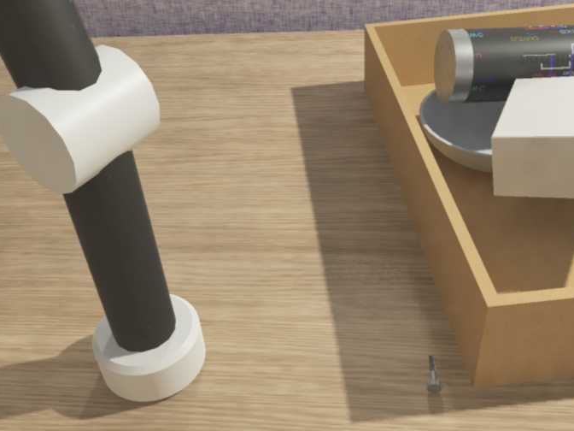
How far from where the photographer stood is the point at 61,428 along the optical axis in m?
0.410

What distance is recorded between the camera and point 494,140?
461 millimetres

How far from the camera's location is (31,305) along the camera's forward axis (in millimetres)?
496

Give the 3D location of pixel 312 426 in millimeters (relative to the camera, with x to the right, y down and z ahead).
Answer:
(15, 129, 399)

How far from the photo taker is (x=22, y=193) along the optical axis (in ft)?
2.007

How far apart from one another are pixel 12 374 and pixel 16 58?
0.247 meters

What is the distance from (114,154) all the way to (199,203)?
0.864 feet

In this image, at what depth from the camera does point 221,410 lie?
1.351ft

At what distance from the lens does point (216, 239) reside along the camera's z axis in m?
0.542

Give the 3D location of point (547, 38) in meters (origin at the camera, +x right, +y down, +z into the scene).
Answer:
(0.221, -0.150, 0.552)

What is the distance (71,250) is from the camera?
0.542 metres

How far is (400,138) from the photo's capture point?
0.556 metres

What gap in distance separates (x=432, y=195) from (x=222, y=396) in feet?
0.659

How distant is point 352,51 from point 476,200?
31.9 centimetres

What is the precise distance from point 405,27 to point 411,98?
73 millimetres

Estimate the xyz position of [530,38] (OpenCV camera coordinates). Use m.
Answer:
(0.206, -0.149, 0.551)

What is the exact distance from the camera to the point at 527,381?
0.413 m
